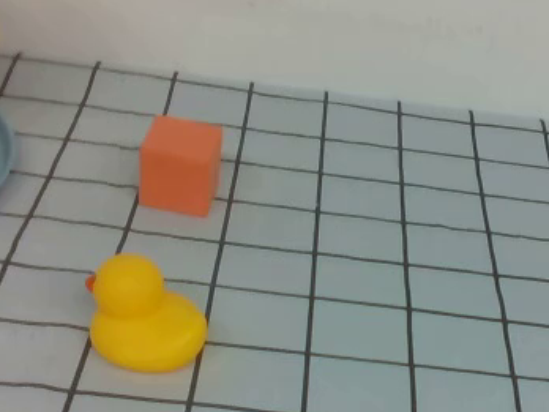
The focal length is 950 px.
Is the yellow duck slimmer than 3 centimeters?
No.
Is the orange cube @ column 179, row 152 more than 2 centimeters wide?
Yes.
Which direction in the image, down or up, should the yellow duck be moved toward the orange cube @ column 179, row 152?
Up.
